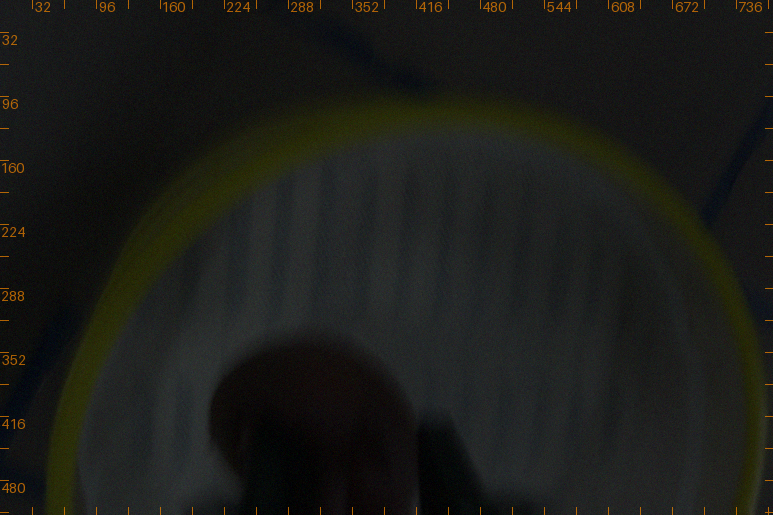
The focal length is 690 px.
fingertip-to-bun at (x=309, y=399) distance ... 0.02 meters.
